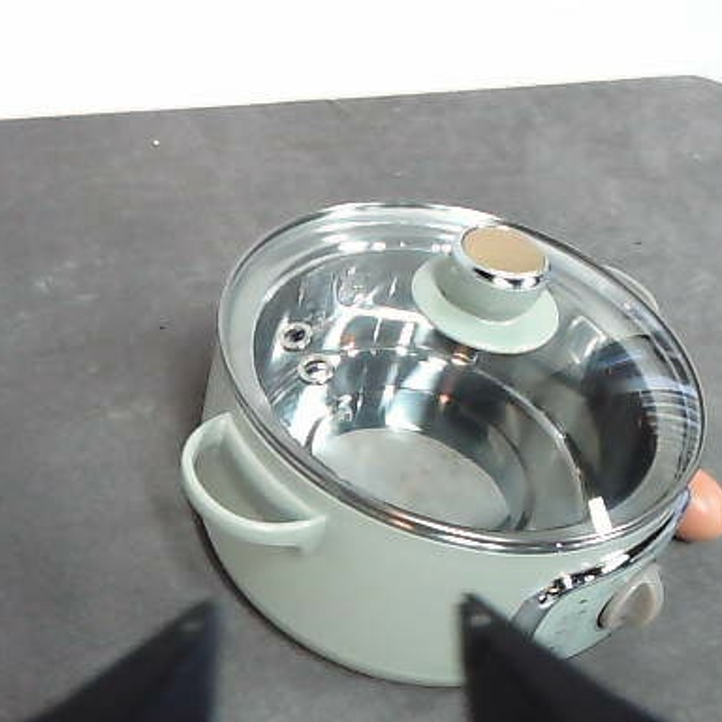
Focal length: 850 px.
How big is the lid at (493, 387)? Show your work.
True size ≈ 23.4 cm
Opposite edges: (224, 298), (699, 456)
Apparent size = sqrt((699 - 224)^2 + (456 - 298)^2) = 501 px
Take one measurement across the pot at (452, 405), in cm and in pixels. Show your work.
True size ≈ 21.9 cm
Opposite edges: (206, 387), (680, 508)
Apparent size = sqrt((680 - 206)^2 + (508 - 387)^2) = 489 px
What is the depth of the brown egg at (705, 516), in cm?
52.4
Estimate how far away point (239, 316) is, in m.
0.40
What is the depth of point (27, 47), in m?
0.68
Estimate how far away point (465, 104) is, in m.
0.89
